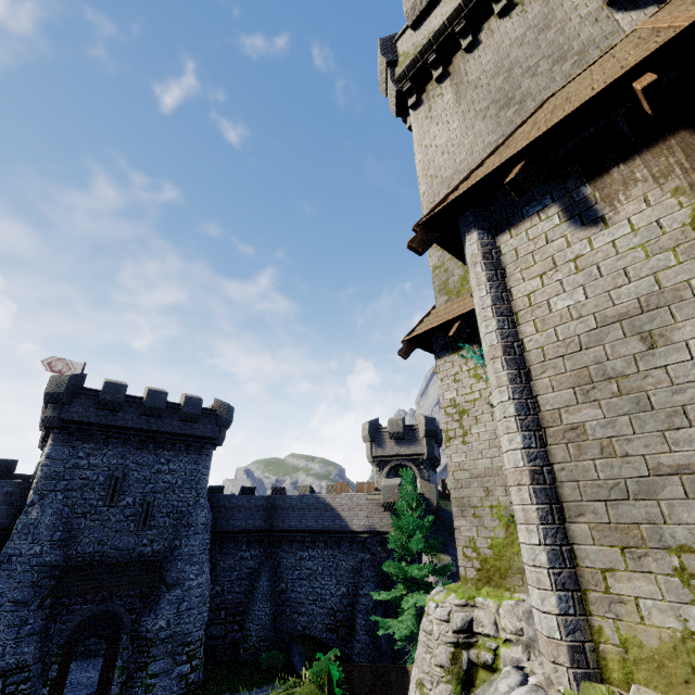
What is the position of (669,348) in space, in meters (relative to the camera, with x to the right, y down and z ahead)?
(3.04, 0.01, 3.28)

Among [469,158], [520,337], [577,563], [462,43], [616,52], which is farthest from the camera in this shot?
[462,43]

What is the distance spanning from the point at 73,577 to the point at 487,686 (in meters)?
23.4

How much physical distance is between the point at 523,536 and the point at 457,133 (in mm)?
11615

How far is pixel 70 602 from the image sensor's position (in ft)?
60.2

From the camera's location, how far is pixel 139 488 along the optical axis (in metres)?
22.9

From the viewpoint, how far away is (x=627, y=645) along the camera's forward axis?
2.96m

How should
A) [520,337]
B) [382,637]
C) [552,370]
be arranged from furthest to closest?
[382,637], [520,337], [552,370]

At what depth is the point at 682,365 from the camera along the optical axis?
125 inches

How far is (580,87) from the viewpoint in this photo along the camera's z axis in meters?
5.32

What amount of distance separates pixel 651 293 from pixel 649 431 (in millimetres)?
1378

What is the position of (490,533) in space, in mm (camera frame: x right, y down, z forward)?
(2857, 3726, 6953)

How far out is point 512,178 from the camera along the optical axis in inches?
170

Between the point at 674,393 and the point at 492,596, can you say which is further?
the point at 492,596

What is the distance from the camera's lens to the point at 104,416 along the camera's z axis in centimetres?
2256

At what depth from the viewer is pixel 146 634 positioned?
803 inches

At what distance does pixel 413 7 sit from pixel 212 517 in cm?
3097

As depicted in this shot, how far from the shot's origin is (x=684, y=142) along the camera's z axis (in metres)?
3.64

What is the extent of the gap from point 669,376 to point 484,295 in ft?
7.06

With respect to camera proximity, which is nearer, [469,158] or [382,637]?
[469,158]

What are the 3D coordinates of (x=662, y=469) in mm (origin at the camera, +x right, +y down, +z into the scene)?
(2805, 1086, 3090)

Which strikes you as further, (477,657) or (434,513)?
(434,513)

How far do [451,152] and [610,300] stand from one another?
9.23 meters
